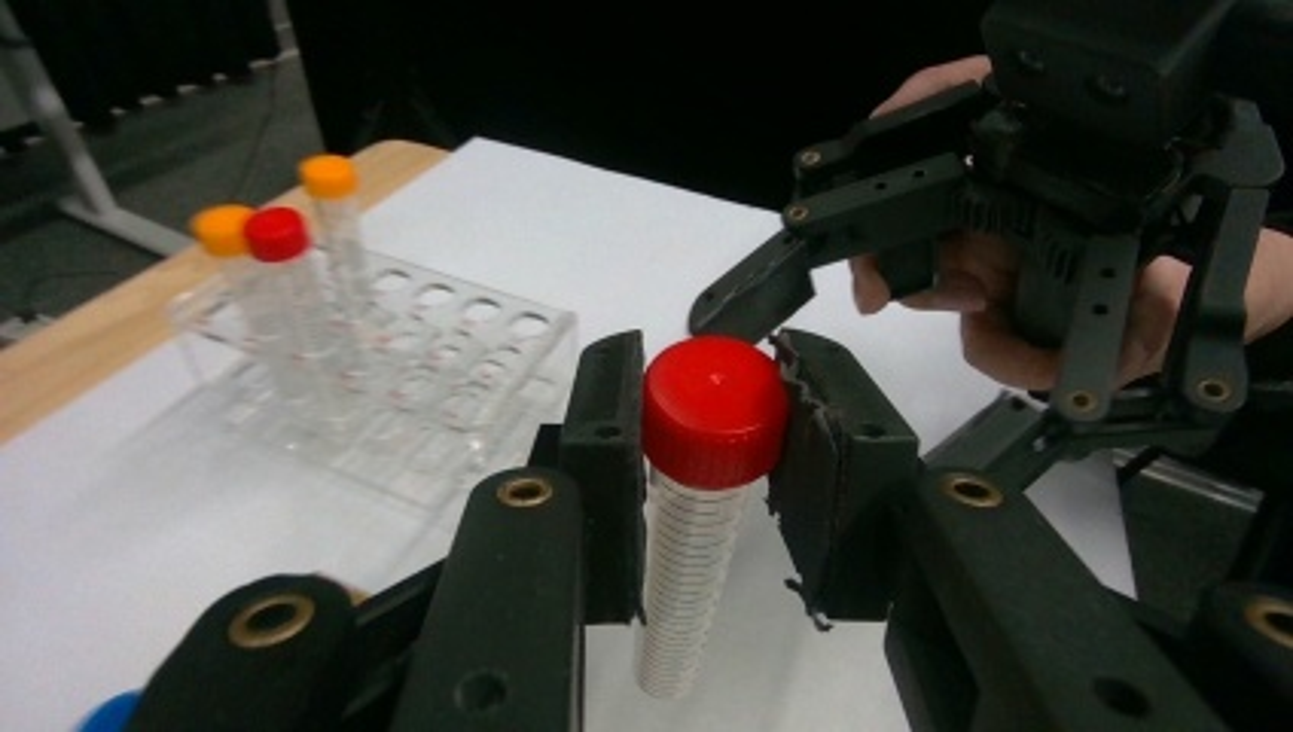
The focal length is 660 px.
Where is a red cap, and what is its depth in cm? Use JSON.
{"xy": [275, 233], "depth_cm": 22.7}
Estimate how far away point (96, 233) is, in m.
1.500
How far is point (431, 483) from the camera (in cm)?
30.3
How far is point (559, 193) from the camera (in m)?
0.518
